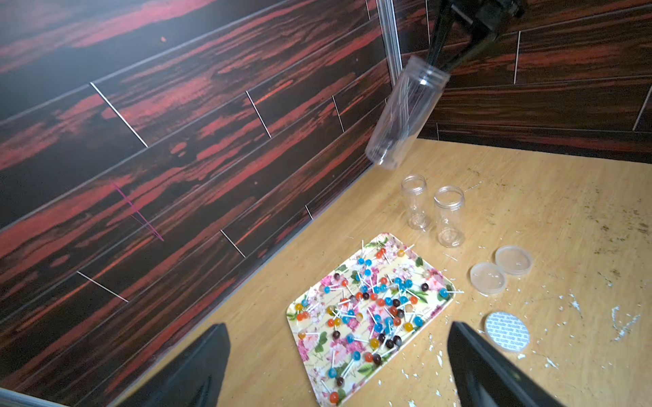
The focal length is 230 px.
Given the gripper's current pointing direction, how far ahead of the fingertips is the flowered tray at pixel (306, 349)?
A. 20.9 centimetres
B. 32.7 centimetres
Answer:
A
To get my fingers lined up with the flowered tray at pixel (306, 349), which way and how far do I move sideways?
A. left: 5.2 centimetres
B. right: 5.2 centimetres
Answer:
A
